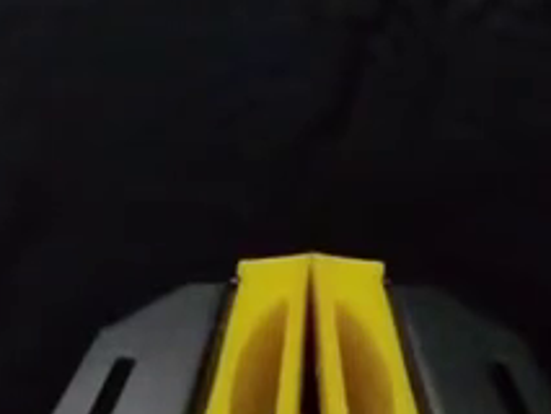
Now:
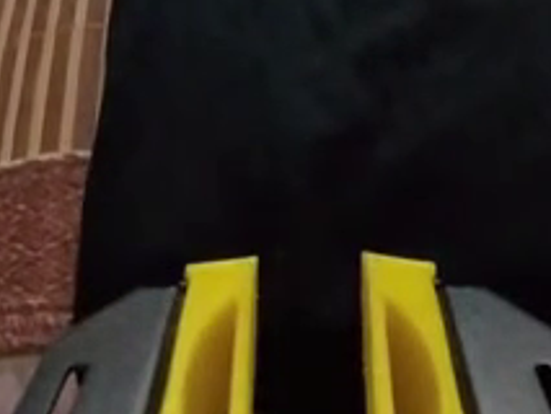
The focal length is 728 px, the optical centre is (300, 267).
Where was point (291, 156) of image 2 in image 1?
out of view
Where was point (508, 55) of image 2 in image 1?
[81, 248]
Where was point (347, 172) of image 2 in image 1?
out of view
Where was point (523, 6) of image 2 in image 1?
[97, 178]
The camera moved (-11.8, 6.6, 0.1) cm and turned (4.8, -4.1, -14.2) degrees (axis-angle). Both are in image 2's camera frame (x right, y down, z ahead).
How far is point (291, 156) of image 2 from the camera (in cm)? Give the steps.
Same point in image 1: out of view, so can't triangulate
Depth ~ 21.8 cm
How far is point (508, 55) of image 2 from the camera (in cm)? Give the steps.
Same point in image 1: (81, 248)
Lens distortion: too large to triangulate
Depth ~ 22.5 cm
